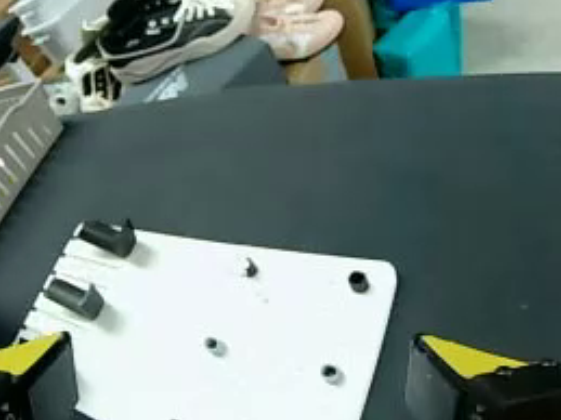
### From the camera's viewpoint, is pixel 115,185 closer in than pixel 362,319? (Y/N)
N

